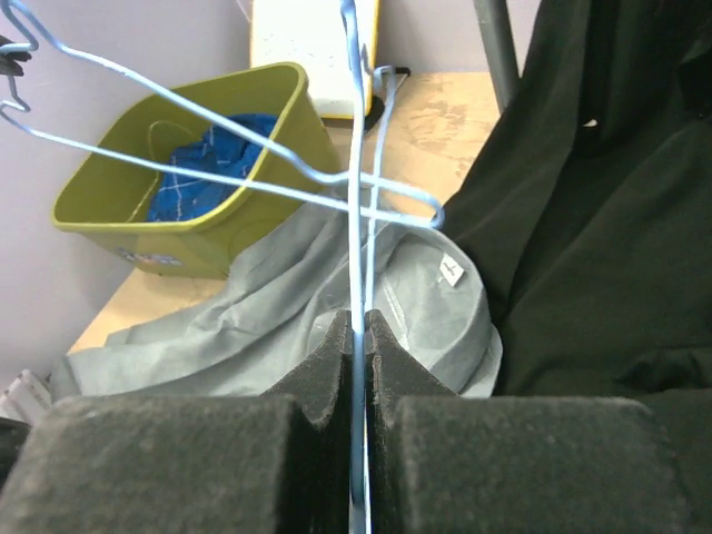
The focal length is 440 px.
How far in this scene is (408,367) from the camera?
0.093 meters

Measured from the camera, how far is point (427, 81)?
718 millimetres

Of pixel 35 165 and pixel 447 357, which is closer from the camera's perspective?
pixel 447 357

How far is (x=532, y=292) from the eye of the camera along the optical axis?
1.176 feet

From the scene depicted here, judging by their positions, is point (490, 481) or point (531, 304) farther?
point (531, 304)

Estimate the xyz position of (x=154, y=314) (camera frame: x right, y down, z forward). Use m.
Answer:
(-0.324, 0.064, 0.672)

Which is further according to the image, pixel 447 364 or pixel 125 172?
pixel 125 172

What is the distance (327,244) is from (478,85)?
0.355 metres

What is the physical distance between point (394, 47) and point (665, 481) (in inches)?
31.76

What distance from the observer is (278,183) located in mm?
503

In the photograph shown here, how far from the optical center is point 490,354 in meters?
0.363

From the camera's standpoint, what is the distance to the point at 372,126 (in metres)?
0.704

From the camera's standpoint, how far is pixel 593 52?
31.8 centimetres

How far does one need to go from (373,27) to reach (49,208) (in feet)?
1.868

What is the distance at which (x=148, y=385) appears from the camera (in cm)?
50.3

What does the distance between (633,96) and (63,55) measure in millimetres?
748

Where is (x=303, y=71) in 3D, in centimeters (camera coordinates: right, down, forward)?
(-7.5, -25.1, 54.2)
